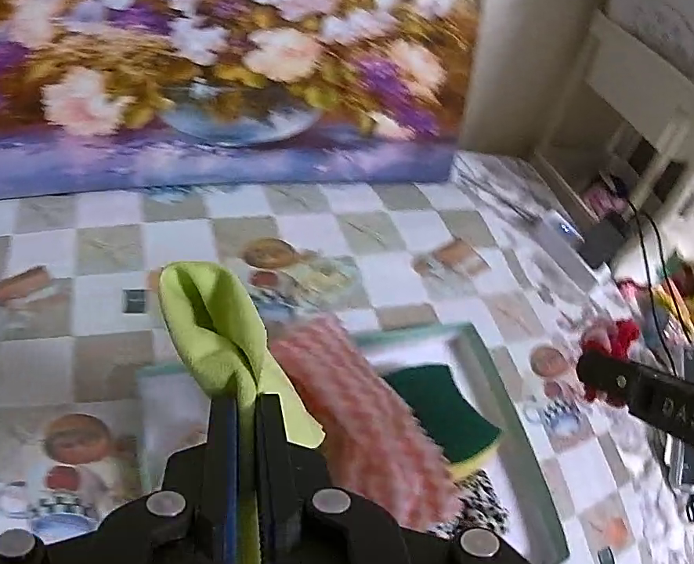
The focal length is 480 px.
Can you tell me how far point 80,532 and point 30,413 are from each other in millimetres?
101

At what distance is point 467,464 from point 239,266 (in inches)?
10.44

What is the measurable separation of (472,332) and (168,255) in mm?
290

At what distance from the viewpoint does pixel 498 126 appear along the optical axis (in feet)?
2.363

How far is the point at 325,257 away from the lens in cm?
47.5

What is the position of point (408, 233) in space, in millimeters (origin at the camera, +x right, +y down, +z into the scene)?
(69, -54, 533)

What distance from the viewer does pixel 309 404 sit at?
0.992 ft

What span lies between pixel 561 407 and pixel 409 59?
0.404m

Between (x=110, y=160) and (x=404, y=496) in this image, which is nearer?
(x=404, y=496)

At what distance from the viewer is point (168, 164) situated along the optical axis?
465 mm

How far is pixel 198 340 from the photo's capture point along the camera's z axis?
131 millimetres

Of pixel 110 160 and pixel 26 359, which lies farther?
pixel 110 160

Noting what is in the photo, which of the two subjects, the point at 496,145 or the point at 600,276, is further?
the point at 496,145

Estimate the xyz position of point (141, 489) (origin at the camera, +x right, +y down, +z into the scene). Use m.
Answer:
(-0.136, 0.145, 0.288)

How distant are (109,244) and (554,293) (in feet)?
1.649

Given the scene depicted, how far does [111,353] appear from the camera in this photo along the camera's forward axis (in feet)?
1.130

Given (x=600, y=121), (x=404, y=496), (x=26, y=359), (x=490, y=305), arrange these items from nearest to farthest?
(x=404, y=496) < (x=26, y=359) < (x=490, y=305) < (x=600, y=121)

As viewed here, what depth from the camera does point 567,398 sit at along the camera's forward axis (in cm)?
45.5

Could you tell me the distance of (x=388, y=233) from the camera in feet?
1.720

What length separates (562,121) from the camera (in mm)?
758

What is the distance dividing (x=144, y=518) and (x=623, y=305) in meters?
0.670

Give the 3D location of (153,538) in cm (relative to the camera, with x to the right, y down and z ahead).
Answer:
(-2.8, 4.0, 6.3)

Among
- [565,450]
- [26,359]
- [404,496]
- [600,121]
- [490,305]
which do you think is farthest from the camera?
[600,121]
